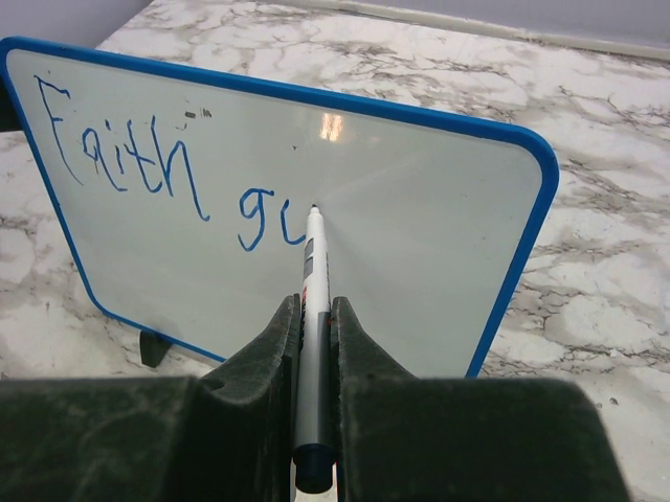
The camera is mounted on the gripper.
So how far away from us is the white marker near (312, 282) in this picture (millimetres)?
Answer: That's 145 millimetres.
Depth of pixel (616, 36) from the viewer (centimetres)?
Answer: I'd say 52.0 centimetres.
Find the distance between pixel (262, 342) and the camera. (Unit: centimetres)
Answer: Estimated at 10.5 centimetres.
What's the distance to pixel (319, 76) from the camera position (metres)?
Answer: Roughly 0.523 metres.
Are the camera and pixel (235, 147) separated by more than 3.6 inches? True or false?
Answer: True.
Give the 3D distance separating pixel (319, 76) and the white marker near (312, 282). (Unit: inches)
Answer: My estimate is 17.6 inches.
